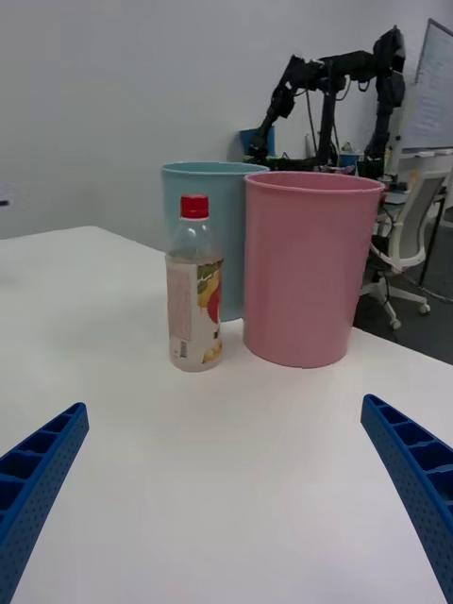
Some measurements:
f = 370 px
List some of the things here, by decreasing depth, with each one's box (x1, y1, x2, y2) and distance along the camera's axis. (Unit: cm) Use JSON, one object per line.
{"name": "whiteboard", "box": [402, 19, 453, 153], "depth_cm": 329.7}
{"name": "white office chair", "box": [361, 172, 449, 329], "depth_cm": 225.4}
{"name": "light blue trash bin", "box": [161, 162, 268, 321], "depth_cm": 48.3}
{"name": "plastic bottle", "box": [166, 195, 223, 372], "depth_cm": 40.0}
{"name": "pink trash bin", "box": [243, 172, 384, 368], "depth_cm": 39.5}

